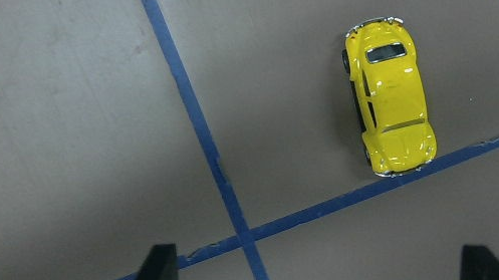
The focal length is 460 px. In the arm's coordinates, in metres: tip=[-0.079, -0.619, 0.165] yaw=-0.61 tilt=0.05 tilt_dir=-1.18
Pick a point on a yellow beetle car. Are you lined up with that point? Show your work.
Yellow beetle car: at (380, 53)
Spot straight below the gripper: (286, 140)
Offset right in the picture ≈ 0.058 m
Offset up in the picture ≈ 0.061 m
Picture right, in the arm's axes = (cos(yaw), sin(yaw)) = (cos(-0.61), sin(-0.61)) = (0.820, -0.573)
Picture up, in the arm's axes = (-sin(yaw), cos(yaw)) = (0.573, 0.820)
Move = offset right × picture right + offset up × picture up = 0.058 × (0.820, -0.573) + 0.061 × (0.573, 0.820) = (0.083, 0.017) m
Goal = tip + move = (-0.079, -0.619) + (0.083, 0.017) = (0.004, -0.602) m
Length of the move = √(0.083² + 0.017²) = 0.085 m
Lined up (within 0.02 m)? 0.085 ≥ 0.02, so no
